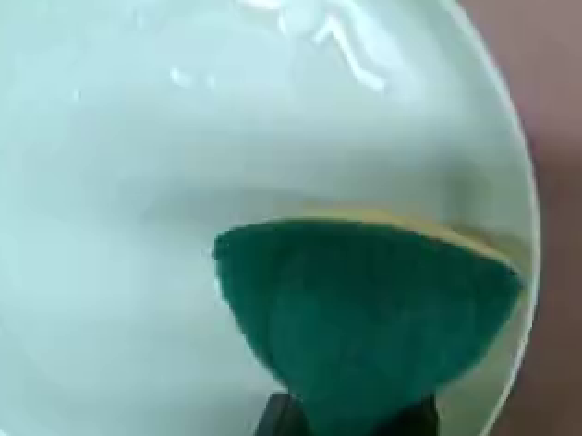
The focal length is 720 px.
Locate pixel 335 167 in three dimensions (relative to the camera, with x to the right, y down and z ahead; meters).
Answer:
(0.011, -0.013, 0.180)

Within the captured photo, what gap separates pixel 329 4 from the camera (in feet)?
0.559

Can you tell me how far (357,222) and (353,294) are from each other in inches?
0.53

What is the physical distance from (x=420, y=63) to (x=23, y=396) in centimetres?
13.9

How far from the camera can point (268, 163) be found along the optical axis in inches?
7.22

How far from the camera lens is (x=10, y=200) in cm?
19.9

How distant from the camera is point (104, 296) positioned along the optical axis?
0.652 ft

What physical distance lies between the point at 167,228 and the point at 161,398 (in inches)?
1.85

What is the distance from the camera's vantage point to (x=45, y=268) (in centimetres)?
20.0

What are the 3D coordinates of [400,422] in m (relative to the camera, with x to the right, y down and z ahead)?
(0.020, 0.037, 0.128)

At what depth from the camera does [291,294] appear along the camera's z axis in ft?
0.426

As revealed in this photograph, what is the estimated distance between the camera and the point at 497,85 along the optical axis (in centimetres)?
14.9

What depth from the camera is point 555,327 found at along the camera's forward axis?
0.177 meters

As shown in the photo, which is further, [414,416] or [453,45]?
[453,45]

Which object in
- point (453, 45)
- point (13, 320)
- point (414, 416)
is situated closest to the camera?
point (414, 416)

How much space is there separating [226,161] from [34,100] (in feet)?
0.170

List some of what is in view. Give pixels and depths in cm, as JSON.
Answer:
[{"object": "sponge", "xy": [364, 314], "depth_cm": 12.7}]

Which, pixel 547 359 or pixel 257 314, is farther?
pixel 547 359
